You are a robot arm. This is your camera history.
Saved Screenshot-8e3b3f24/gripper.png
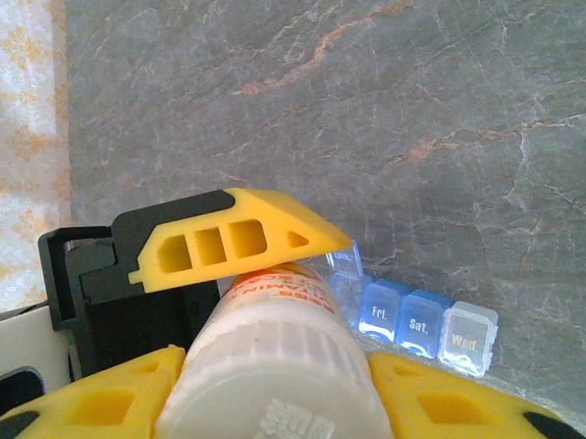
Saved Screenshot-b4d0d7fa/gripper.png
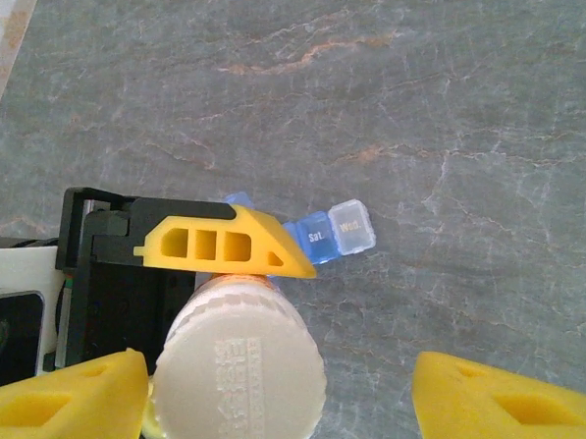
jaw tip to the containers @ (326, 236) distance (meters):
0.220
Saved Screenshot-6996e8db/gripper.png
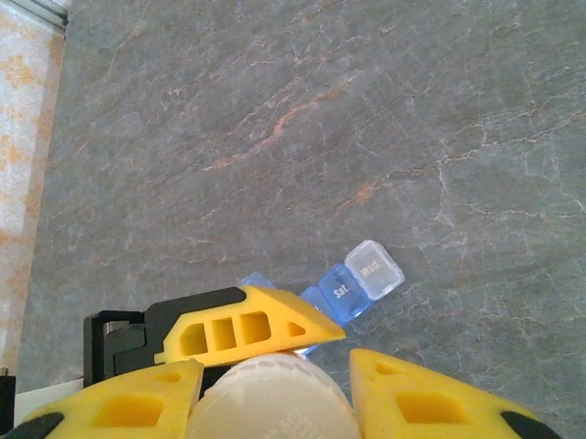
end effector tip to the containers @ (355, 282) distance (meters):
0.202
